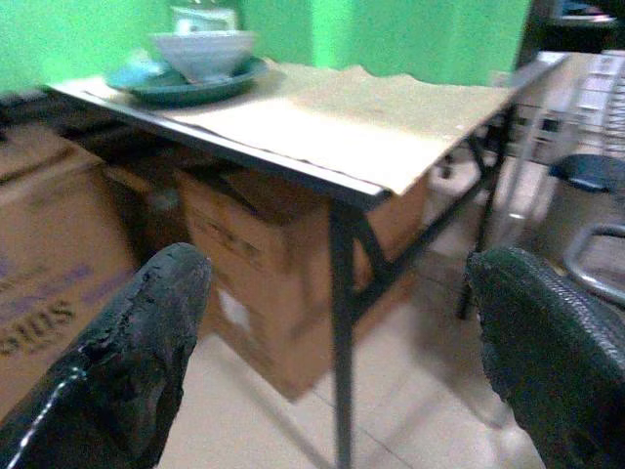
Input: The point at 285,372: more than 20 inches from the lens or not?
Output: yes
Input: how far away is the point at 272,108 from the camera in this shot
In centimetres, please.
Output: approximately 47.9 centimetres
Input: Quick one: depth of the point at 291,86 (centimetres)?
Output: approximately 56.5 centimetres
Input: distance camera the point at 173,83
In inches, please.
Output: approximately 23.2 inches
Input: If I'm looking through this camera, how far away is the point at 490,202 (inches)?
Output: approximately 35.0 inches
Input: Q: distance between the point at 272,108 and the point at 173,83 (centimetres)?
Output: approximately 20.7 centimetres
